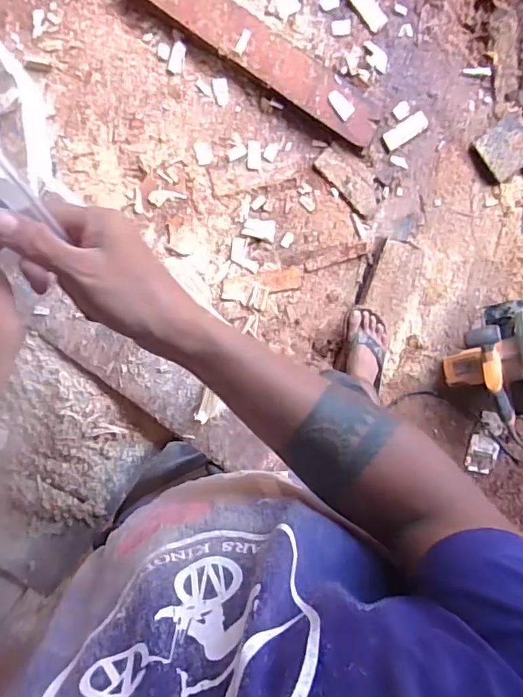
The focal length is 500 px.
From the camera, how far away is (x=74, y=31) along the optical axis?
125.7 cm

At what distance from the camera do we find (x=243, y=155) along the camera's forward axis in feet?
4.242

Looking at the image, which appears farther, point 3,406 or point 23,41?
point 23,41

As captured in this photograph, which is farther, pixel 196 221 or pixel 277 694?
pixel 196 221

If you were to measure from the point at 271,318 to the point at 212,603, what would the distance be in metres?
1.054

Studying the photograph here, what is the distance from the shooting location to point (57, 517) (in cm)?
53.1

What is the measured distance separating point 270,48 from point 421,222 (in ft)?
1.847

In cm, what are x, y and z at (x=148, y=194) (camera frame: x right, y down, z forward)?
(-28.0, -37.9, 126.6)

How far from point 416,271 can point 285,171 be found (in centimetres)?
42.5

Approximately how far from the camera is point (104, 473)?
536 mm

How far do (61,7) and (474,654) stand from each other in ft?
4.988

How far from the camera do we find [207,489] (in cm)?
42.3

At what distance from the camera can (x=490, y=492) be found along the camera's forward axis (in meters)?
1.330

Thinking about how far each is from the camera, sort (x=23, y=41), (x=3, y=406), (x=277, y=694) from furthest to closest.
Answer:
(x=23, y=41) → (x=3, y=406) → (x=277, y=694)

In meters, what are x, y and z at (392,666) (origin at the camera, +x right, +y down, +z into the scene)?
(0.056, 0.137, 0.205)

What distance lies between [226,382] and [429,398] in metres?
1.081

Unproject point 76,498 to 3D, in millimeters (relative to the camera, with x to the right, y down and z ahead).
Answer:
(-201, 163, 536)

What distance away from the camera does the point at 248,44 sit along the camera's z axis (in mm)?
1227

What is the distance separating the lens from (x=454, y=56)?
1.339 metres

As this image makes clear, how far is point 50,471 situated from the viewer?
532mm

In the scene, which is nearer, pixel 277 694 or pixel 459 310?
pixel 277 694

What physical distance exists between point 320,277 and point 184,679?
3.826 feet

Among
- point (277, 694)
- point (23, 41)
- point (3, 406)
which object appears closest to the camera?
point (277, 694)
